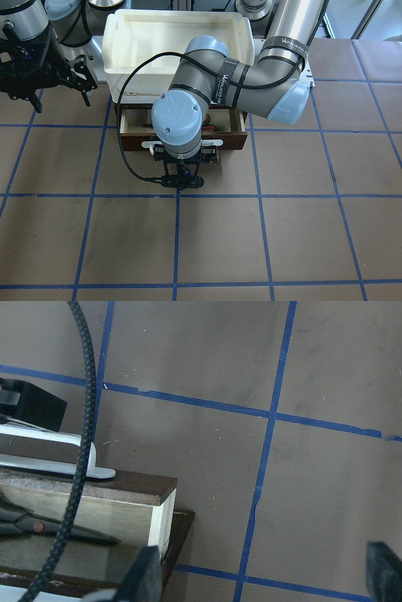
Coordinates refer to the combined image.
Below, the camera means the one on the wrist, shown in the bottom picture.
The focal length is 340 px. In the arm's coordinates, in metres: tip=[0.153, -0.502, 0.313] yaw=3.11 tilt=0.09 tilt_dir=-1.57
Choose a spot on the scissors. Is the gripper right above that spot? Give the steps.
Scissors: pixel (96, 537)
Where the gripper would land: (247, 465)
Error right in the image ≈ -0.161 m
Error up in the image ≈ -0.055 m
Image right, in the arm's axes = (cos(yaw), sin(yaw)) = (cos(3.11), sin(3.11)) = (-1.000, 0.032)
Image up, in the arm's axes = (-sin(yaw), cos(yaw)) = (-0.032, -1.000)
Move = error right × image right + error up × image up = -0.161 × (-1.000, 0.032) + (-0.055) × (-0.032, -1.000) = (0.163, 0.050) m
Target = tip + move = (0.153, -0.502) + (0.163, 0.050) = (0.316, -0.452) m
Length of the move = √(0.163² + 0.050²) = 0.170 m
Lined up (within 0.02 m)? 0.170 ≥ 0.02, so no
